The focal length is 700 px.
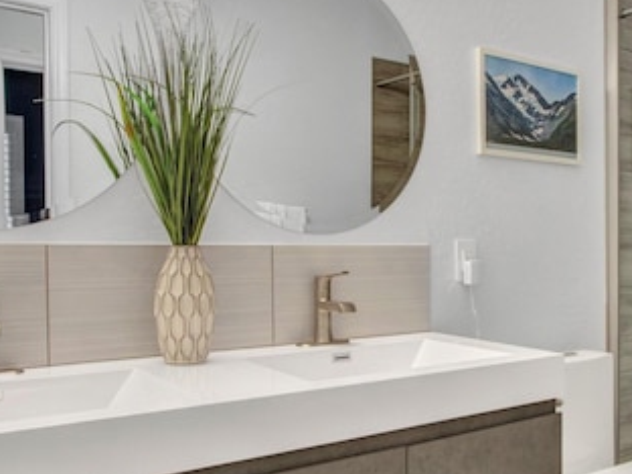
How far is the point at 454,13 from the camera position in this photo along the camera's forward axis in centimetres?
208

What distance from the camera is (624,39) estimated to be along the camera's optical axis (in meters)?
2.42

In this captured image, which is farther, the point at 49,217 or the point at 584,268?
the point at 584,268

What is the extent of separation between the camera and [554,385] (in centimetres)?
149

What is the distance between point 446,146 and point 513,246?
16.1 inches

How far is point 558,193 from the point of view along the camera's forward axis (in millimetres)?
2303

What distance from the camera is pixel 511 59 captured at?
7.16 feet

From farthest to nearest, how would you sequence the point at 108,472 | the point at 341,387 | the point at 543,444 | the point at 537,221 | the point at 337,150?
the point at 537,221, the point at 337,150, the point at 543,444, the point at 341,387, the point at 108,472

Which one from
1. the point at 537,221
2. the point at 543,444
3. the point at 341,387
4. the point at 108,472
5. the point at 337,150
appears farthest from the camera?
the point at 537,221

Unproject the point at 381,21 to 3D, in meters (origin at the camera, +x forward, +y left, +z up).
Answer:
(1.94, -0.19, 0.59)

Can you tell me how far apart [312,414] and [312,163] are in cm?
82

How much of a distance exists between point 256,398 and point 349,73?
3.48 feet

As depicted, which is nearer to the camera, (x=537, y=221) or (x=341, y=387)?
(x=341, y=387)

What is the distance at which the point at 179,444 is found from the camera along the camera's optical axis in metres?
1.07

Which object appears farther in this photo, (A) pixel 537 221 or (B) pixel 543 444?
(A) pixel 537 221

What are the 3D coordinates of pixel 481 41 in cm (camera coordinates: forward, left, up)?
(213, -51, 60)

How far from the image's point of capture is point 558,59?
7.59 ft

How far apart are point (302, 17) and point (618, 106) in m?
1.28

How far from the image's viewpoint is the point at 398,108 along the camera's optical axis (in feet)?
6.44

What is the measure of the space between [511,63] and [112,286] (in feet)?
4.57

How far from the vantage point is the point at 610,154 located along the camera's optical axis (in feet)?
8.00

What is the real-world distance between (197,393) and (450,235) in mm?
1087

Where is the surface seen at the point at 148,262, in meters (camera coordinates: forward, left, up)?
(1.59, 0.36, -0.06)
